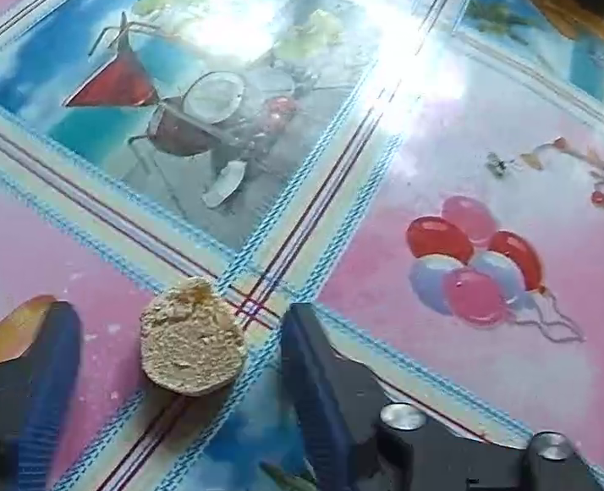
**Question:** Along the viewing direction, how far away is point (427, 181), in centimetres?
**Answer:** approx. 16.3 centimetres

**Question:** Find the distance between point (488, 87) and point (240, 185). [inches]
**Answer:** approx. 4.3 inches

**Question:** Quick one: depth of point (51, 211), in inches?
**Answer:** approx. 5.6 inches

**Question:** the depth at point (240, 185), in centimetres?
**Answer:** approx. 15.4 centimetres

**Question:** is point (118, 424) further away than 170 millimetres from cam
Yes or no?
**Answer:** no

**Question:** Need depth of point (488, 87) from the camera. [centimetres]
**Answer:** approx. 18.9 centimetres

